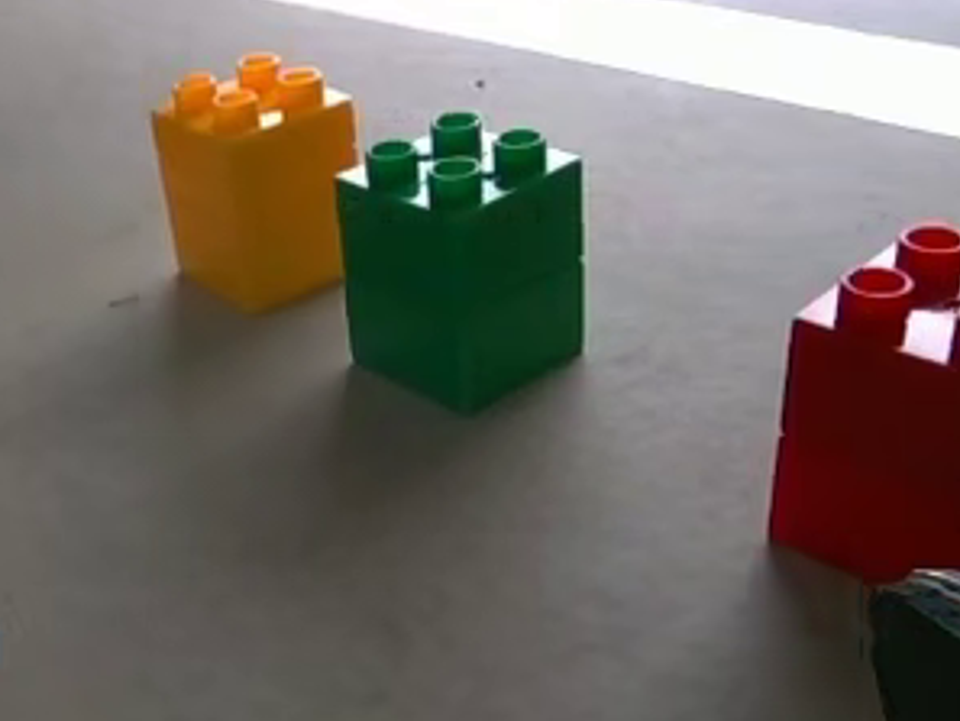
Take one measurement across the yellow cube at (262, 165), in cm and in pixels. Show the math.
Actual size ≈ 5.3 cm
Endpoints: (243, 58), (287, 304)
Apparent size = √((287 − 243)² + (304 − 58)²) = 250 px
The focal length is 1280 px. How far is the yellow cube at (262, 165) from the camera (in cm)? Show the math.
Depth = focal length × actual size ÷ apparent size = 1280 × 5.3 ÷ 250 = 27.1 cm
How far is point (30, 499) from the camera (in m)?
0.227
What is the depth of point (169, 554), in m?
0.210
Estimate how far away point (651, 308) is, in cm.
25.9
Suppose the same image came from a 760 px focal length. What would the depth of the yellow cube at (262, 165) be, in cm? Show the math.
Depth = focal length × actual size ÷ apparent size = 760 × 5.3 ÷ 250 = 16.1 cm
